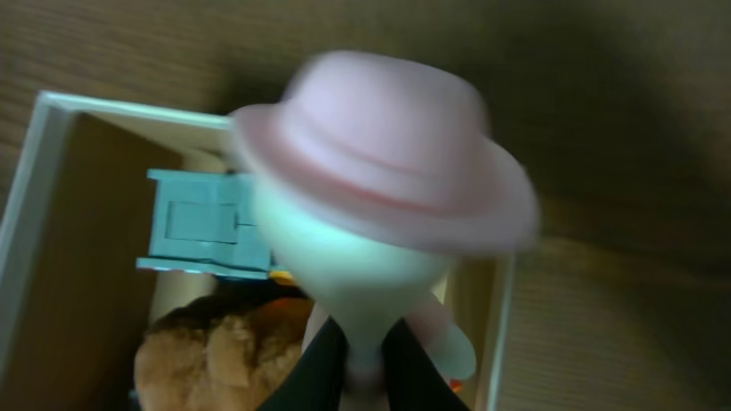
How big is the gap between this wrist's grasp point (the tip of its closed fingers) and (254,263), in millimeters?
79

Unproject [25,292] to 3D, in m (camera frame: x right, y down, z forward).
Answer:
(-0.131, 0.035, 0.143)

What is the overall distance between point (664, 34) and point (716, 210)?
0.113 m

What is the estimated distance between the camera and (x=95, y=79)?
0.251 m

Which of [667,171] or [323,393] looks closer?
[323,393]

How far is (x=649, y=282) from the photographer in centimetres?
21.7

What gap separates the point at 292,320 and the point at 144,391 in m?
0.073

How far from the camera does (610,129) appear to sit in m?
0.228

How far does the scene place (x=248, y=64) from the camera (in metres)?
0.245

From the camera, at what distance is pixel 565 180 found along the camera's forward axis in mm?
226

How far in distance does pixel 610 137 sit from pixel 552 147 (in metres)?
0.036

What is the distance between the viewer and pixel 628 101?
229 mm

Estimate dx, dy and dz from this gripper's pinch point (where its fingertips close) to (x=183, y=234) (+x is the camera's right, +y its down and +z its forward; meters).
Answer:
(-0.081, -0.021, 0.073)

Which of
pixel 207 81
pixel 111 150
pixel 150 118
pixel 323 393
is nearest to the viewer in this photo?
pixel 323 393

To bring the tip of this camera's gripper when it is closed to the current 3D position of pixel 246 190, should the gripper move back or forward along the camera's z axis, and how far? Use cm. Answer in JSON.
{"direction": "forward", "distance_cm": 7.1}

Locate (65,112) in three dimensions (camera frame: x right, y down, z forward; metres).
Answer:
(-0.118, -0.036, 0.146)

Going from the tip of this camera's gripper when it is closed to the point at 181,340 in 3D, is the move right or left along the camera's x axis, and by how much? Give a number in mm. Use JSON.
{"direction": "left", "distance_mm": 81}

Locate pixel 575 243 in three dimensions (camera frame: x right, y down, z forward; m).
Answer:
(0.128, 0.024, 0.222)

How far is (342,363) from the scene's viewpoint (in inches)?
3.04

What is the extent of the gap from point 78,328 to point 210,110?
0.144 m

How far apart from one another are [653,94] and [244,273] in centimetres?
26.1

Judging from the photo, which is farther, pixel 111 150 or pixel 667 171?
pixel 667 171

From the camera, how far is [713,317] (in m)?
0.213

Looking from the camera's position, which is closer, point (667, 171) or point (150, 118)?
point (150, 118)

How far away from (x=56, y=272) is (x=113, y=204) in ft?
0.128

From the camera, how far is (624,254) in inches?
8.64

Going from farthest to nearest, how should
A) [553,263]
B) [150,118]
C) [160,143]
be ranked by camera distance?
[553,263] → [160,143] → [150,118]
